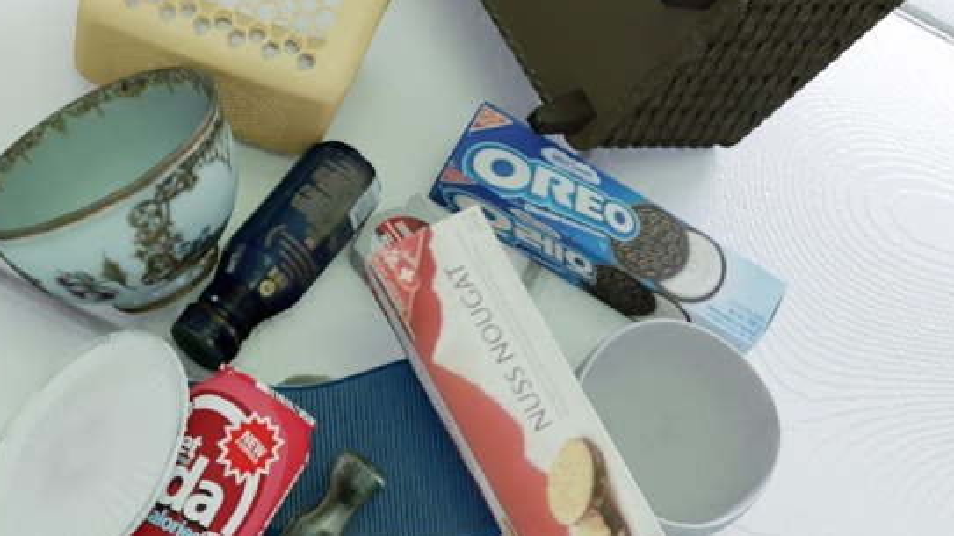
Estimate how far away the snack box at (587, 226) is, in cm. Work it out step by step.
Edges: (453, 147), (763, 335)
Actual size ≈ 23.0 cm
Size in pixels = √((763 − 453)² + (335 − 147)²) = 363 px
Focal length ≈ 1610 px
Depth = focal length × actual size / size in pixels = 1610 × 23.0 / 363 = 102.0 cm
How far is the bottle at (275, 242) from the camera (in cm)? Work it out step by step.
Edges: (364, 156), (186, 357)
Actual size ≈ 16.1 cm
Size in pixels = √((364 − 186)² + (357 − 156)²) = 268 px
Depth = focal length × actual size / size in pixels = 1610 × 16.1 / 268 = 96.7 cm
